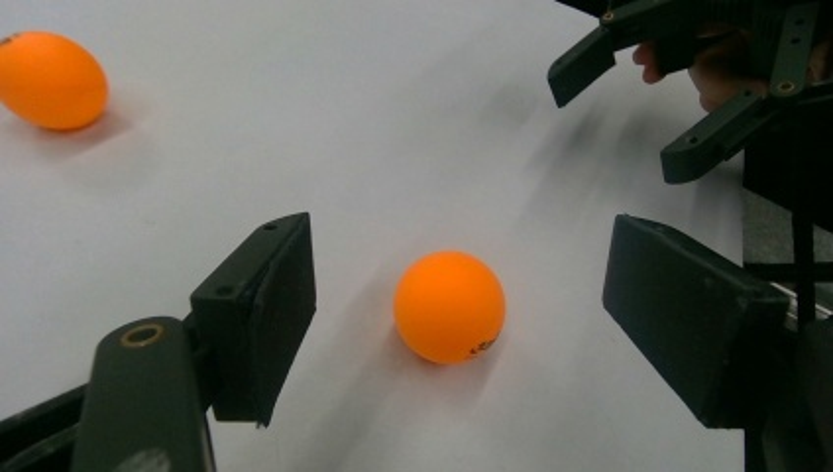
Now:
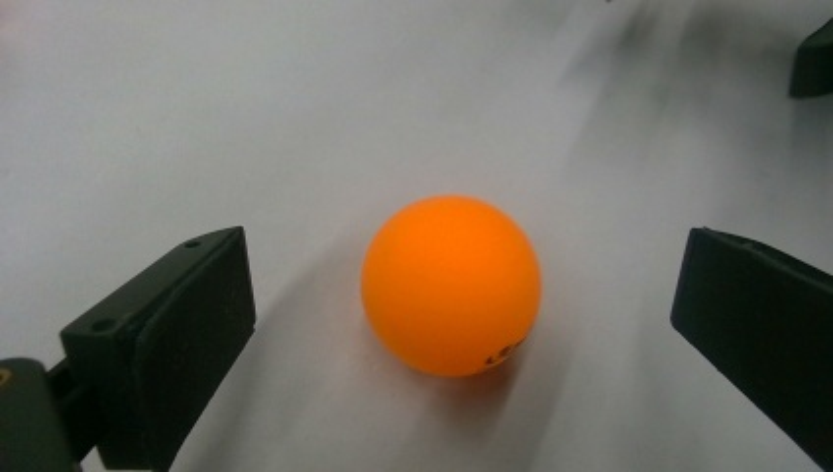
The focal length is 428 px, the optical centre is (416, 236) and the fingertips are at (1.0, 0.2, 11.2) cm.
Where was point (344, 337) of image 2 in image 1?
[378, 342]
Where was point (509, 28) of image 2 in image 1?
[487, 125]
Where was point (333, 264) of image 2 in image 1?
[370, 294]
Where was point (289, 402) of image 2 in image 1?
[344, 383]
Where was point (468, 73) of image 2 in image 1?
[458, 158]
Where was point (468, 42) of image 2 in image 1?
[458, 134]
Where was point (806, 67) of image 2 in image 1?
[673, 164]
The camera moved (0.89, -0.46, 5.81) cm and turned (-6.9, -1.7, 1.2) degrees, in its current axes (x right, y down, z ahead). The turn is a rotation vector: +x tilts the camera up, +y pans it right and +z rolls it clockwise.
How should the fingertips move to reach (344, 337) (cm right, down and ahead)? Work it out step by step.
In image 1: (378, 342)
Lens distortion: small
With the camera's turn undone = (378, 342) rotated by (6.9, 1.7, -1.2) degrees = (393, 289)
Shift in x = 393 - 344 = 49 px
Pixels from centre = 393 - 416 = -23 px
Depth = (focal length * move right - pixels from centre * move ahead) / shift = (428 * 0.89 - (-23) * 5.81) / 49 = (380.92 - (-133.63)) / 49 = 514.55 / 49 = 10.5 cm
Right of the camera = (x - centre x) * depth / focal length = (344 - 416) * 10.5 / 428 = -1.8 cm
Down from the camera = (y - centre y) * depth / focal length = (337 - 236) * 10.5 / 428 = 2.5 cm
From the fingertips = (right, down, depth) - fingertips = (-1.8, 2.5, 10.5) - (1.0, 0.2, 11.2) = (-2.8, 2.3, -0.7) cm
Between the fingers? no
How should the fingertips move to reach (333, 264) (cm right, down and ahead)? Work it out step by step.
In image 1: (370, 294)
Lens distortion: small
With the camera's turn undone = (370, 294) rotated by (6.9, 1.7, -1.2) degrees = (384, 243)
Shift in x = 384 - 333 = 51 px
Pixels from centre = 384 - 416 = -32 px
Depth = (focal length * move right - pixels from centre * move ahead) / shift = (428 * 0.89 - (-32) * 5.81) / 51 = (380.92 - (-185.92)) / 51 = 566.84 / 51 = 11.1 cm
Right of the camera = (x - centre x) * depth / focal length = (333 - 416) * 11.1 / 428 = -2.2 cm
Down from the camera = (y - centre y) * depth / focal length = (264 - 236) * 11.1 / 428 = 0.7 cm
From the fingertips = (right, down, depth) - fingertips = (-2.2, 0.7, 11.1) - (1.0, 0.2, 11.2) = (-3.2, 0.5, -0.1) cm
Between the fingers? maybe
